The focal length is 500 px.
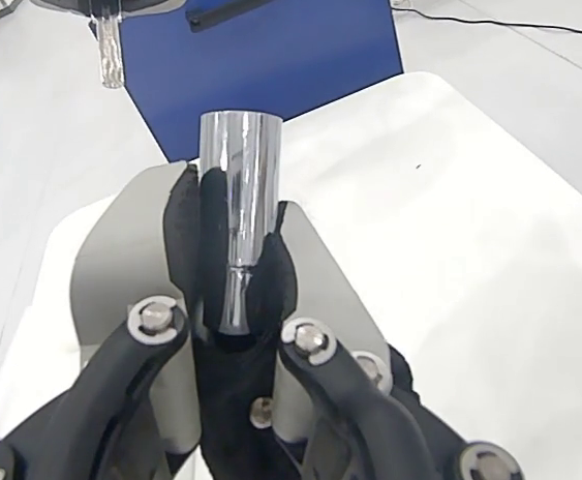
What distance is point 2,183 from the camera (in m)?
2.27

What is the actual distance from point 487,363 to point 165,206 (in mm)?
339

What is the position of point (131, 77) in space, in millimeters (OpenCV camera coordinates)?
(-234, -241, 702)

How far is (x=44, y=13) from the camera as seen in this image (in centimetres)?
459.8

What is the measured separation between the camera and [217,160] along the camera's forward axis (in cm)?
11.6

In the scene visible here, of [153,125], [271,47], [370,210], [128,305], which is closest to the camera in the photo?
[128,305]

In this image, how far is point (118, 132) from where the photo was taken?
224.1cm

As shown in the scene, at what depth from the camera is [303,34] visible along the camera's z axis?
2.287 feet

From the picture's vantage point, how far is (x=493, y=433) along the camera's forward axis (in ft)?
1.14

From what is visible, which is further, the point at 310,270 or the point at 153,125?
the point at 153,125

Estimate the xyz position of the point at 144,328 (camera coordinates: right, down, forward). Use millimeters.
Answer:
(-25, 15, 83)

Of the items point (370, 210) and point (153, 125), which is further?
point (153, 125)

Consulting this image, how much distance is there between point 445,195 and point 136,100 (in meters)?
0.47

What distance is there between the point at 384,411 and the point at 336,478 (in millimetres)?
13

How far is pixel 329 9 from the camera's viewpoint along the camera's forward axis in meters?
0.68

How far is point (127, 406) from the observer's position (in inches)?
2.94

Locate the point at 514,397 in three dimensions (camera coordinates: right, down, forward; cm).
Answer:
(15.4, 10.9, 35.9)

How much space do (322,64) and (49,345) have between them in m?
0.53

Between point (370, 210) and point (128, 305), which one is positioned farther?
point (370, 210)

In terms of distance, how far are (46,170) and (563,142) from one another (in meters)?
2.06

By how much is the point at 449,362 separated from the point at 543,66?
5.116 ft

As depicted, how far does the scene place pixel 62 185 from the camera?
2.06 m

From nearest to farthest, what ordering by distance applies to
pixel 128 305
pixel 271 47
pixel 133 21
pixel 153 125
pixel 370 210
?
pixel 128 305, pixel 370 210, pixel 133 21, pixel 271 47, pixel 153 125
